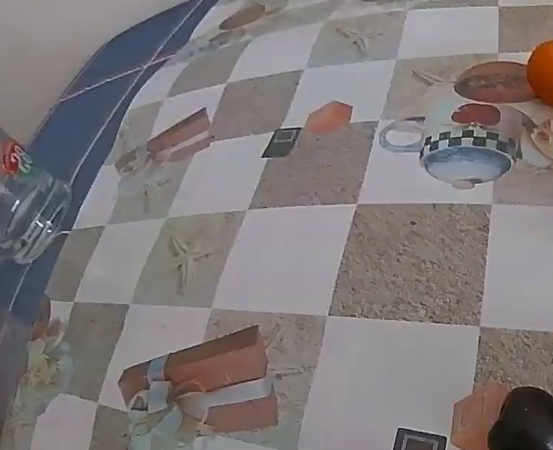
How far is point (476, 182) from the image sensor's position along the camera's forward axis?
0.681 ft

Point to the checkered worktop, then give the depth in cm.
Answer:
(381, 268), 20.3 cm

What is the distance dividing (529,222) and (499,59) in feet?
0.420

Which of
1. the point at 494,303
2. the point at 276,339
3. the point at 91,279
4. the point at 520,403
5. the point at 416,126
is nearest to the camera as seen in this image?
the point at 520,403

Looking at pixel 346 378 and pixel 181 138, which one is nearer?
pixel 346 378

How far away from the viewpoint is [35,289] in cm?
34.8

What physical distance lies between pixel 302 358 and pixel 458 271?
77 millimetres

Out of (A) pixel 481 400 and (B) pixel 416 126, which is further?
(B) pixel 416 126

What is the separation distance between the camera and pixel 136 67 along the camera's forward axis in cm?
51.5

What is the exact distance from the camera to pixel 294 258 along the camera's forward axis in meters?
0.230

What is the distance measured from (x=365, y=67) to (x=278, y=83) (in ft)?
0.213

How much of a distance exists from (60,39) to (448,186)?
76.4 centimetres

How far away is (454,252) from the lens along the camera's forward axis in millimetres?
191

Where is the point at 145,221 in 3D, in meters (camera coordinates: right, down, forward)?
(-0.090, -0.005, 0.311)

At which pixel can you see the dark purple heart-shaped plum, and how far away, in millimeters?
[528,430], 117 millimeters

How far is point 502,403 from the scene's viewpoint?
0.144 m

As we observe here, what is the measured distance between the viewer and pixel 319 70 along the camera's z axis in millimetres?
317

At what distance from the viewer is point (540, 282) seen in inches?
6.45

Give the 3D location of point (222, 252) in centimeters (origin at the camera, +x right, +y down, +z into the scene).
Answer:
(-3.0, 1.5, 25.7)
